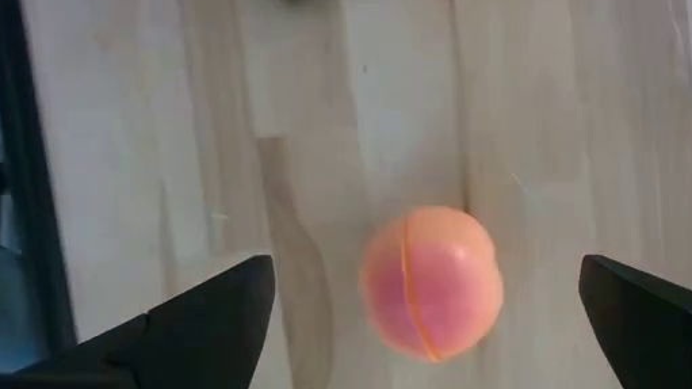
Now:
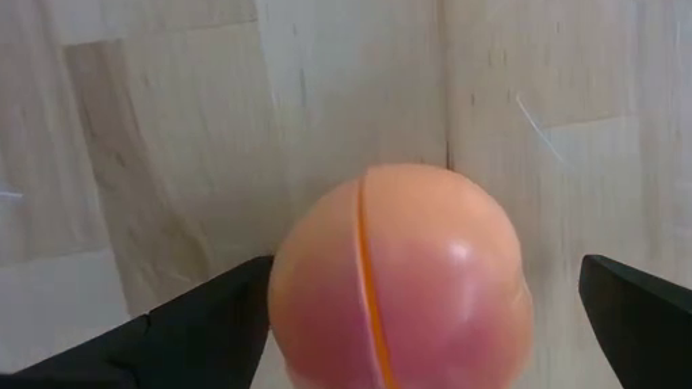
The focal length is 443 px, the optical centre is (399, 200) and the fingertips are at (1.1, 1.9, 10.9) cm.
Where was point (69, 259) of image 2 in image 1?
[248, 253]
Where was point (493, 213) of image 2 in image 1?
[481, 238]
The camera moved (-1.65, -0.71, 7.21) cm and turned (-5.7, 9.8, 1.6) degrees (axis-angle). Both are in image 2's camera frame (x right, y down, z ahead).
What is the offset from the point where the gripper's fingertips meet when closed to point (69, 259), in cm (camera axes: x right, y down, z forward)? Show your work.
Same point in image 1: (248, 253)
Lens distortion: small
With the camera's turn undone = (248, 253) rotated by (5.7, -9.8, -1.6) degrees = (160, 217)
Parallax in x = 160 - 69 = 91 px
Pixels from centre = 160 - 399 = -239 px
Depth = (focal length × move right - pixels from centre × move ahead) / parallax = (443 × (-1.65) - (-239) × 7.21) / 91 = (-730.95 - (-1723.19)) / 91 = 992.24 / 91 = 10.9 cm
Right of the camera = (x - centre x) × depth / focal length = (69 - 399) × 10.9 / 443 = -8.1 cm
Down from the camera = (y - centre y) × depth / focal length = (259 - 200) × 10.9 / 443 = 1.5 cm
From the fingertips = (right, down, depth) - fingertips = (-8.1, 1.5, 10.9) - (1.1, 1.9, 10.9) = (-9.2, -0.4, 0.0) cm
Between the fingers? no
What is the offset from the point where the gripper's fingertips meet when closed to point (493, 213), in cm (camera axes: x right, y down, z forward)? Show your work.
Same point in image 1: (481, 238)
Lens distortion: small
With the camera's turn undone = (481, 238) rotated by (5.7, -9.8, -1.6) degrees = (405, 192)
Parallax in x = 405 - 493 = -88 px
Pixels from centre = 405 - 399 = 6 px
Depth = (focal length × move right - pixels from centre × move ahead) / parallax = (443 × (-1.65) - 6 × 7.21) / (-88) = (-730.95 - 43.26) / (-88) = -774.21 / (-88) = 8.8 cm
Right of the camera = (x - centre x) × depth / focal length = (493 - 399) × 8.8 / 443 = 1.9 cm
Down from the camera = (y - centre y) × depth / focal length = (213 - 200) × 8.8 / 443 = 0.3 cm
From the fingertips = (right, down, depth) - fingertips = (1.9, 0.3, 8.8) - (1.1, 1.9, 10.9) = (0.8, -1.6, -2.1) cm
Between the fingers? no
